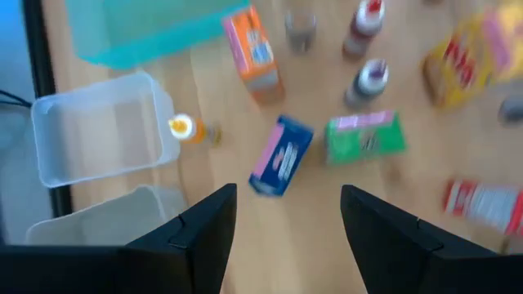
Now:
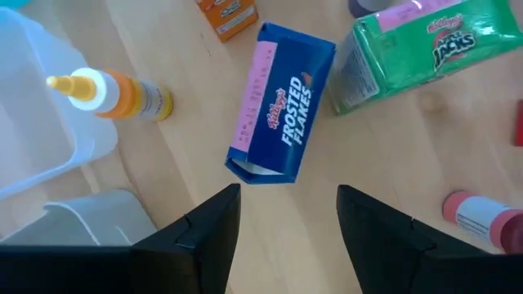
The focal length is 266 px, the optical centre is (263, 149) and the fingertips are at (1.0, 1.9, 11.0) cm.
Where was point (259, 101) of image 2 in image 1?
[270, 153]
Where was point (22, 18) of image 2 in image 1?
[151, 79]
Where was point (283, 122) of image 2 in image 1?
[280, 166]
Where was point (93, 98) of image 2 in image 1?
[184, 132]
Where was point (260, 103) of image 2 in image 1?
[271, 154]
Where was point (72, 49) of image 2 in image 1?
[167, 94]
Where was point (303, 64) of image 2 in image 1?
[295, 140]
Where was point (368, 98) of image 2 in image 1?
[330, 161]
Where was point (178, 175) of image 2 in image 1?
[213, 184]
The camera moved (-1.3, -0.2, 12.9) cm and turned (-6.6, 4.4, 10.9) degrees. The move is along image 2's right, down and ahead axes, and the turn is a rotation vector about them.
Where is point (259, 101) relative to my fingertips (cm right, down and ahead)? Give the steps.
In image 1: (270, 153)
Lens distortion: small
With the camera's turn undone = (270, 153) rotated by (6.6, -4.4, -10.9) degrees = (247, 123)
Shift in y = 123 - 101 = 22 px
Pixels from centre = 123 - 149 = -26 px
Depth = (focal length * move down - pixels from centre * move ahead) / shift = (266 * (-0.2) - (-26) * 12.9) / 22 = (-53.2 - (-335.4)) / 22 = 282.2 / 22 = 12.8 cm
Right of the camera = (x - centre x) * depth / focal length = (259 - 263) * 12.8 / 266 = -0.2 cm
Down from the camera = (y - centre y) * depth / focal length = (101 - 149) * 12.8 / 266 = -2.3 cm
Offset = (right, down, depth) - fingertips = (-0.2, -2.3, 12.8) - (1.0, 1.9, 11.0) = (-1.2, -4.2, 1.8) cm
Between the fingers? no
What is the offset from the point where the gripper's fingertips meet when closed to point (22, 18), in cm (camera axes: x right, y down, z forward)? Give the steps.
In image 1: (151, 79)
Lens distortion: small
With the camera's turn undone = (151, 79) rotated by (6.6, -4.4, -10.9) degrees = (107, 68)
Shift in x = 107 - 22 = 85 px
Pixels from centre = 107 - 263 = -156 px
Depth = (focal length * move right - pixels from centre * move ahead) / shift = (266 * (-1.3) - (-156) * 12.9) / 85 = (-345.8 - (-2012.4)) / 85 = 1666.6 / 85 = 19.6 cm
Right of the camera ≈ -18.0 cm
Down from the camera ≈ -9.9 cm
Offset = (right, down, depth) - fingertips = (-18.0, -9.9, 19.6) - (1.0, 1.9, 11.0) = (-19.0, -11.8, 8.6) cm
Between the fingers? no
